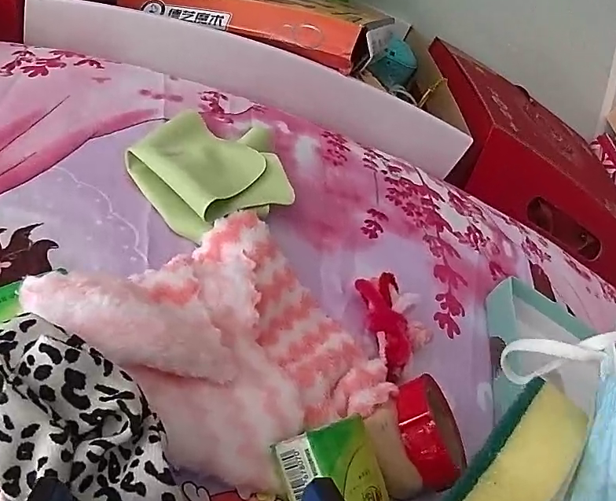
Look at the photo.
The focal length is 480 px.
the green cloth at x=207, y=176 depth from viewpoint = 25 centimetres
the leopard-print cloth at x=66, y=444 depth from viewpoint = 11 centimetres
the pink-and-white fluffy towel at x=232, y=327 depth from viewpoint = 20 centimetres
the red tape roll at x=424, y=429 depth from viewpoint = 20 centimetres
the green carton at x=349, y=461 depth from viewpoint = 17 centimetres
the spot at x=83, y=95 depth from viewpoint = 30 centimetres
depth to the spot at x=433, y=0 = 61 centimetres
